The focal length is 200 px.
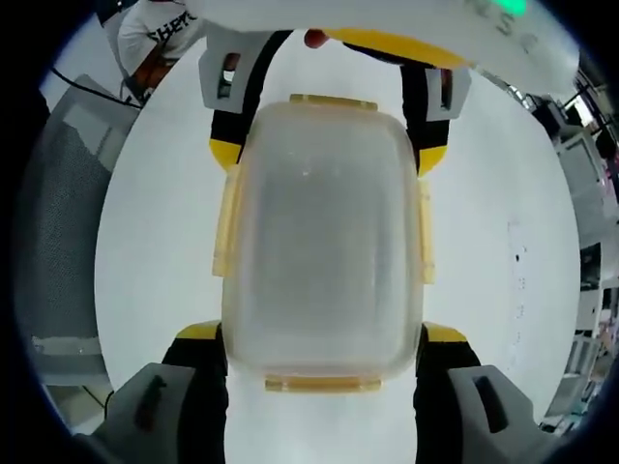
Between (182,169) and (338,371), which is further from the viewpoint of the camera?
(182,169)

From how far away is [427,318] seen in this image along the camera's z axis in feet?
0.539

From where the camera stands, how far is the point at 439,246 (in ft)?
0.587

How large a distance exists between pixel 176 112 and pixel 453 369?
35.5 cm

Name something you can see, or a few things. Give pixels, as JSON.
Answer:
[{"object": "container", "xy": [324, 242]}, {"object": "white shirt", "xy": [170, 30]}]

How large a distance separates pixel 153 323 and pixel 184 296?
0.057 m

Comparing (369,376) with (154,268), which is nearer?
(369,376)

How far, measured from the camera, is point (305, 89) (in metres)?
0.207

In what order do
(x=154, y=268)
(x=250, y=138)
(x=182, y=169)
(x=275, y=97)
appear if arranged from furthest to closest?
(x=275, y=97) → (x=182, y=169) → (x=154, y=268) → (x=250, y=138)

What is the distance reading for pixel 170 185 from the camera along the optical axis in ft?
0.566

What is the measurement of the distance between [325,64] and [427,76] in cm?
24.6

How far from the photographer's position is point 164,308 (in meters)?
0.149

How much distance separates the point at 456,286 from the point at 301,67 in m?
0.339

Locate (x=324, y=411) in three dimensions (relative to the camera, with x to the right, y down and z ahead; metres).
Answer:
(0.007, 0.166, 0.141)

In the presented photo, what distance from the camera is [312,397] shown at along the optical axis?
143mm

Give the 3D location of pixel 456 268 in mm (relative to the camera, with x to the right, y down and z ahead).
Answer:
(145, 34, 176)

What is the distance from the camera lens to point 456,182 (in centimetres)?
19.7

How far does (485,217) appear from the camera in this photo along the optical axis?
0.192 metres
